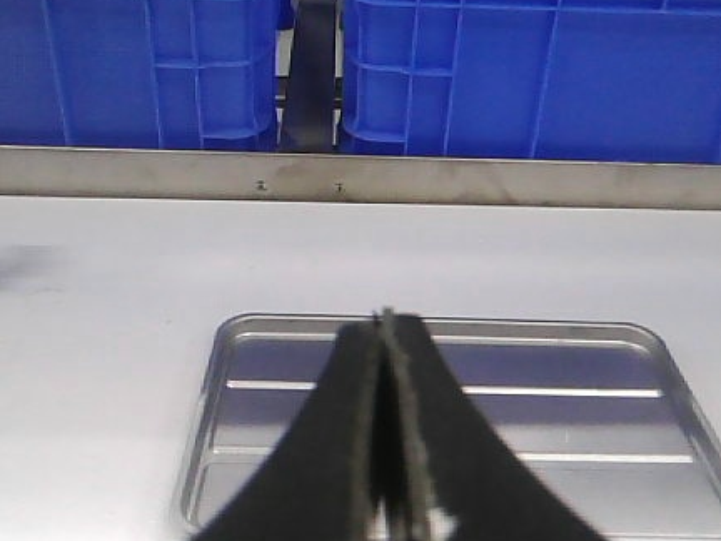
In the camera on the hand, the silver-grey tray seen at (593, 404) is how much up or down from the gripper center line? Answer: down 0.184 m
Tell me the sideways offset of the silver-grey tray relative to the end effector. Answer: right 0.106 m
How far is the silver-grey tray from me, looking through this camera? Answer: 0.404 m
